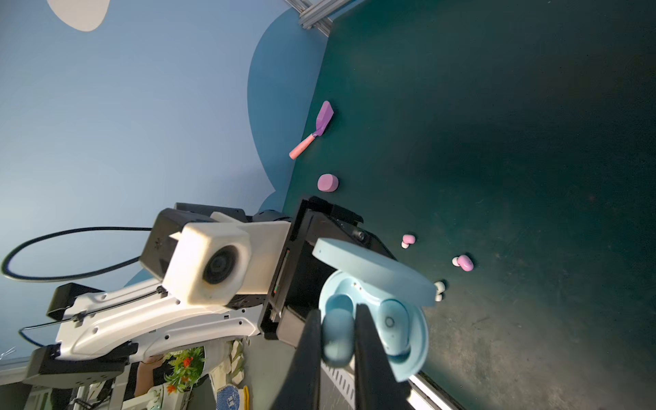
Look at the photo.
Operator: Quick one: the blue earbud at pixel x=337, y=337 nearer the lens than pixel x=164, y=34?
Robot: yes
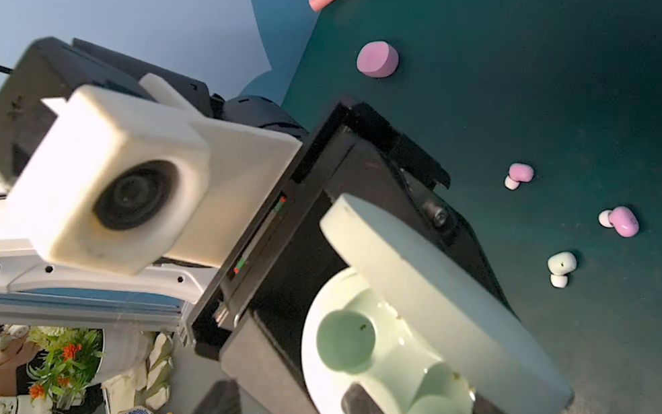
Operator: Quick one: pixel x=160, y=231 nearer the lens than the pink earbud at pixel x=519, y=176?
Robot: yes
